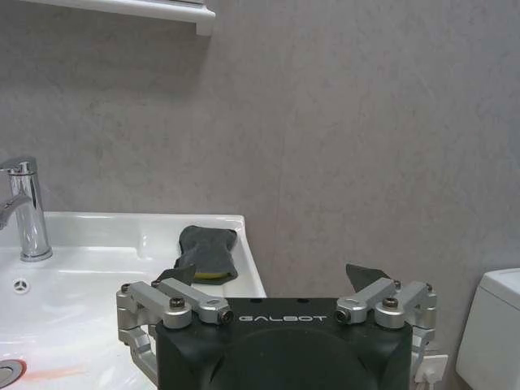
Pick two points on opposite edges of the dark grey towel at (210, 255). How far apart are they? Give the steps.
Real span ~ 9.5 cm
Endpoints: (181, 253), (232, 258)
Apparent span = sqrt((232 - 181)**2 + (258 - 253)**2) = 51 px
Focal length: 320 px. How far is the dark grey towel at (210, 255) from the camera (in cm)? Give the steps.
Depth = focal length * real span / apparent span = 320 * 9.5 / 51 = 59.6 cm
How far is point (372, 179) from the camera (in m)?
0.721
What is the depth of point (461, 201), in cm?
76.5
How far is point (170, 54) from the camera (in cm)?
58.6
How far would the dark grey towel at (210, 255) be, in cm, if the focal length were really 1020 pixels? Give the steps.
Depth = focal length * real span / apparent span = 1020 * 9.5 / 51 = 190.0 cm
